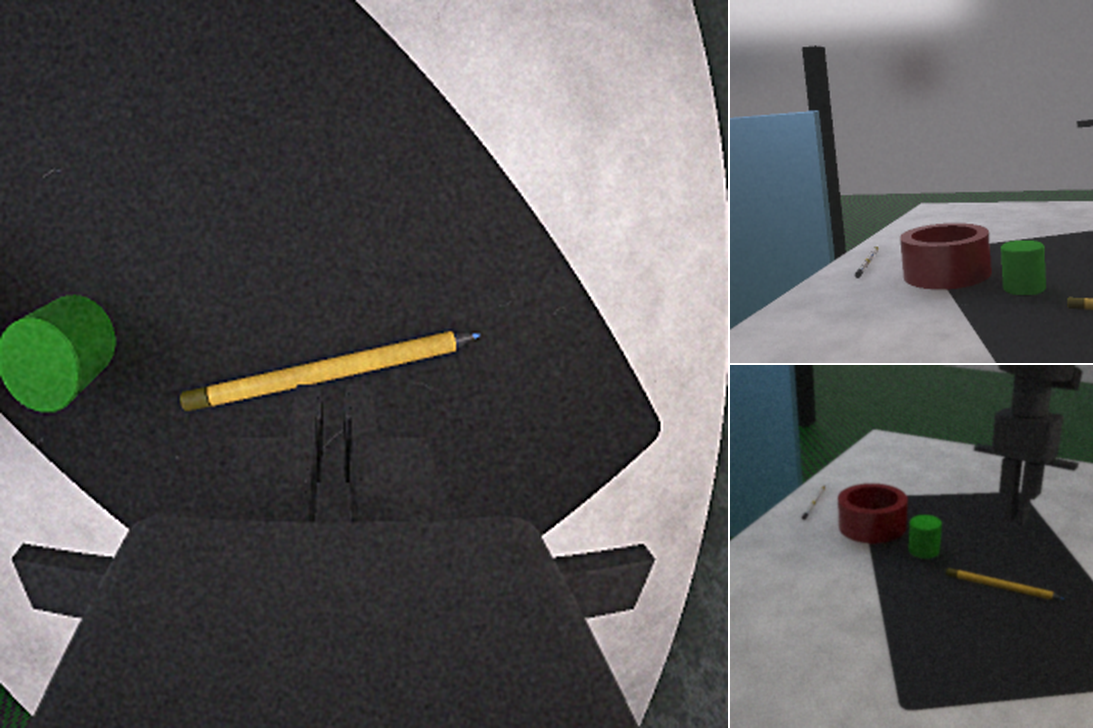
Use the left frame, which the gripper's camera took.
1. Which way is the cylinder, left or right of the gripper jaws?
left
2. How far laterally do the gripper fingers have to travel to be aligned with the pen located at (x=323, y=370)?
left by 0.004 m
3. What's the camera depth reading for the cylinder?
approximately 0.191 m
4. In the approach direction, what's the distance between the fingertips and the pen located at (x=323, y=370)?
approximately 0.080 m
5. Teleop check: in the wrist view, should I jog up or down to line up with the cylinder, and how far?
up by 0.008 m
